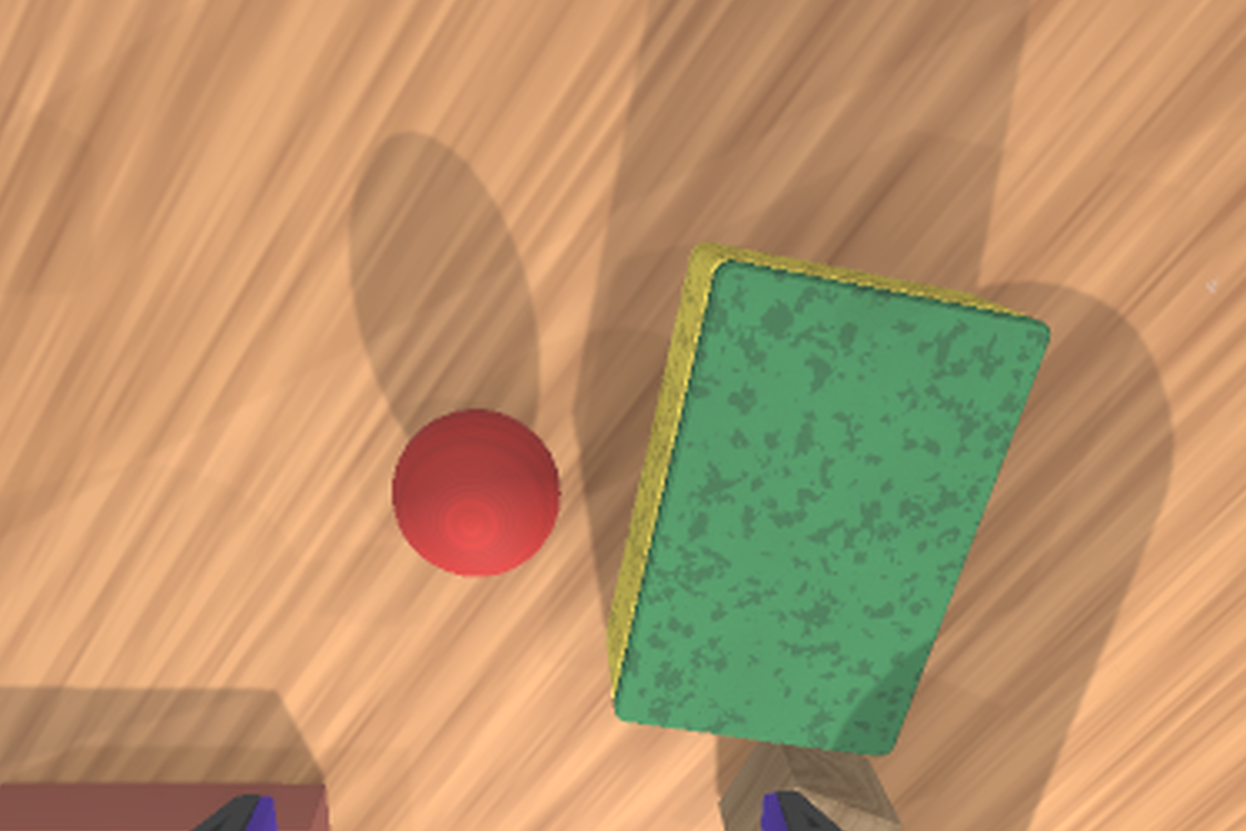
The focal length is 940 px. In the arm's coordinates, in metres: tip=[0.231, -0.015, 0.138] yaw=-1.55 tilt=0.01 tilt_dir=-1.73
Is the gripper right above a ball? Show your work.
Ball: at (476, 493)
Going straight down, the gripper lands at: (530, 547)
Offset right in the image ≈ -0.012 m
Offset up in the image ≈ 0.015 m
Image right, in the arm's axes = (cos(yaw), sin(yaw)) = (cos(-1.55), sin(-1.55)) = (0.021, -1.000)
Image up, in the arm's axes = (-sin(yaw), cos(yaw)) = (1.000, 0.021)
Move = offset right * image right + offset up * image up = -0.012 * (0.021, -1.000) + 0.015 * (1.000, 0.021) = (0.015, 0.012) m
Target = tip + move = (0.231, -0.015) + (0.015, 0.012) = (0.246, -0.003) m
Distance to move = sqrt(0.015^2 + 0.012^2) = 0.019 m
Lined up (within 0.02 m)? 0.019 < 0.02, so yes
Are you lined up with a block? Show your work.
Block: at (117, 829)
Going straight down, the gripper lands at: (530, 547)
Offset right in the image ≈ -0.114 m
Offset up in the image ≈ -0.089 m
Image right, in the arm's axes = (cos(yaw), sin(yaw)) = (cos(-1.55), sin(-1.55)) = (0.021, -1.000)
Image up, in the arm's axes = (-sin(yaw), cos(yaw)) = (1.000, 0.021)
Move = offset right * image right + offset up * image up = -0.114 * (0.021, -1.000) + (-0.089) * (1.000, 0.021) = (-0.091, 0.112) m
Target = tip + move = (0.231, -0.015) + (-0.091, 0.112) = (0.140, 0.097) m
Distance to move = sqrt((-0.091)^2 + 0.112^2) = 0.144 m
Lined up (within 0.02 m)? 0.144 >= 0.02, so no
